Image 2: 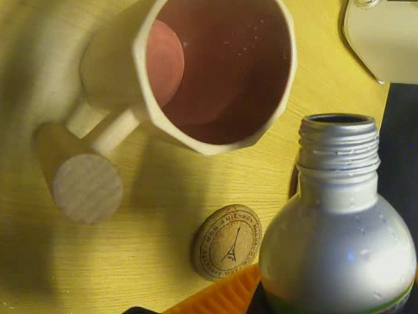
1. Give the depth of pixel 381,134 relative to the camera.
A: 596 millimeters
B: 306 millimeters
A: 596 millimeters
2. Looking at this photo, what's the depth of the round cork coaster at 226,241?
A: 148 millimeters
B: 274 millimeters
B: 274 millimeters
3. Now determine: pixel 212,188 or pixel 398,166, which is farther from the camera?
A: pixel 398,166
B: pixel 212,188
A: pixel 398,166
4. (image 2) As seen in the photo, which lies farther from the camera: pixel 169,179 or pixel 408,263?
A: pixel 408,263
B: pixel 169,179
B: pixel 169,179
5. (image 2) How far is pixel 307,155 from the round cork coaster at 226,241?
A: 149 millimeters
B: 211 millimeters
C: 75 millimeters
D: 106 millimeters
B: 211 millimeters
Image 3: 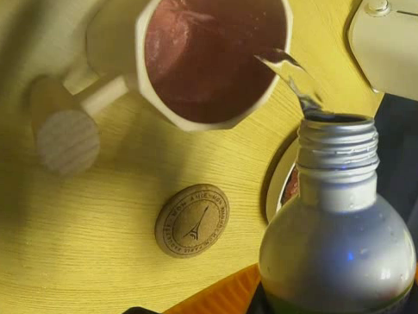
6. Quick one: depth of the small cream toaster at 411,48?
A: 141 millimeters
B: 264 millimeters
B: 264 millimeters
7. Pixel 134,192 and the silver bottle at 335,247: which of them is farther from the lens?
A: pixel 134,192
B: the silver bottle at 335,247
A: pixel 134,192
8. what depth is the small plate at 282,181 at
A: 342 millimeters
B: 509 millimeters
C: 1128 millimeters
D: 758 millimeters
A: 342 millimeters
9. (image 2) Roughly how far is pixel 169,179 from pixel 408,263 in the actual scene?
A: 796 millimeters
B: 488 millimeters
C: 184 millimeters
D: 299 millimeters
C: 184 millimeters
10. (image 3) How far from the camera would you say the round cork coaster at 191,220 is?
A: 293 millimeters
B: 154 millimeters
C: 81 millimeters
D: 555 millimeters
A: 293 millimeters
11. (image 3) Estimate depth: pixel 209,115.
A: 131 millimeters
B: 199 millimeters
A: 131 millimeters
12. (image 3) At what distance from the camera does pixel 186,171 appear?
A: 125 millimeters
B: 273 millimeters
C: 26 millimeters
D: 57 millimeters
B: 273 millimeters
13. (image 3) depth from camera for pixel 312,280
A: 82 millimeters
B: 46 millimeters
A: 82 millimeters
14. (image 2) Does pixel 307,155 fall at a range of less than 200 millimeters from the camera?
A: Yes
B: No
A: Yes
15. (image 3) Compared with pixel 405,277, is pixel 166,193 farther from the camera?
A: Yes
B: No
A: Yes
